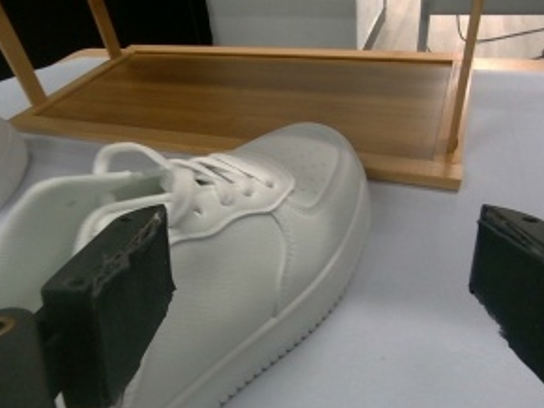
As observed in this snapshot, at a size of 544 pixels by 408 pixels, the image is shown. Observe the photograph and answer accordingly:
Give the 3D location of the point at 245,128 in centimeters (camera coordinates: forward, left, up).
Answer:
(38.4, 2.4, 7.1)

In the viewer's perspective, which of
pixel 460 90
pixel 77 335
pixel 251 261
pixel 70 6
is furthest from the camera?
pixel 70 6

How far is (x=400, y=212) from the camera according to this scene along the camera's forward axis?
0.913 ft

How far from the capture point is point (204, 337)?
166 millimetres

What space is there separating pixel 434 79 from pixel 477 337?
28.9 cm

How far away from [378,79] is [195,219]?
0.323m

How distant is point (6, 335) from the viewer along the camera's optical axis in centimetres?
5.8

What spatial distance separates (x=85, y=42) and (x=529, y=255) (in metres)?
1.614

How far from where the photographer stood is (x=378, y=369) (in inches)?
7.86

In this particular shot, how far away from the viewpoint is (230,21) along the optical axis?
1935 mm

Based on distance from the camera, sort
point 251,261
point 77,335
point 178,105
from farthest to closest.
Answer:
point 178,105 > point 251,261 > point 77,335

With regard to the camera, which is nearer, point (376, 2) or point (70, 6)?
point (70, 6)

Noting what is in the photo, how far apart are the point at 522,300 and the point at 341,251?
14.5 cm

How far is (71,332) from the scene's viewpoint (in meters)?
0.065

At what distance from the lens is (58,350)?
0.214 ft

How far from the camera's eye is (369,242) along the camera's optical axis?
26.2 centimetres

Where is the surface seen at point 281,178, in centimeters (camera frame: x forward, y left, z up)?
(21.2, -0.5, 1.3)

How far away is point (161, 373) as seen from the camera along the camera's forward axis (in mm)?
156

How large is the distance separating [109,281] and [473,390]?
0.604ft

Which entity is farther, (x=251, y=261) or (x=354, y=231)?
(x=354, y=231)

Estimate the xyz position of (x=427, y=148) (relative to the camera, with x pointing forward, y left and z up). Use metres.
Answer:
(0.322, -0.125, 0.044)

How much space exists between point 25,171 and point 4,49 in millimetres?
152

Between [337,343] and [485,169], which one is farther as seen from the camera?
[485,169]
